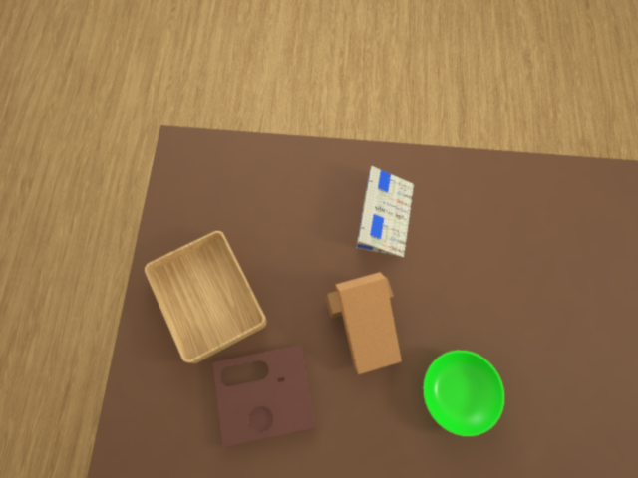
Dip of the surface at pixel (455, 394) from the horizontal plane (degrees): 0
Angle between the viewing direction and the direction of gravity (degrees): 18
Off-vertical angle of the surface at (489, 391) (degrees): 46
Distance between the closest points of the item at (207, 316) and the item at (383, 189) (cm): 18.9
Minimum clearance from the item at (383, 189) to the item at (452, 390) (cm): 17.1
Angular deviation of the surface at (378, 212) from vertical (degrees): 65
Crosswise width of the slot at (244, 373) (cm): 2.9
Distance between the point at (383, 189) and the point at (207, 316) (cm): 36.1
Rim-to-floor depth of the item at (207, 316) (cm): 3.1
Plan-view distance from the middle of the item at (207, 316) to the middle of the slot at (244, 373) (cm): 13.6
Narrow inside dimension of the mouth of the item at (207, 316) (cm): 12.9
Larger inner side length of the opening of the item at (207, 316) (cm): 16.6
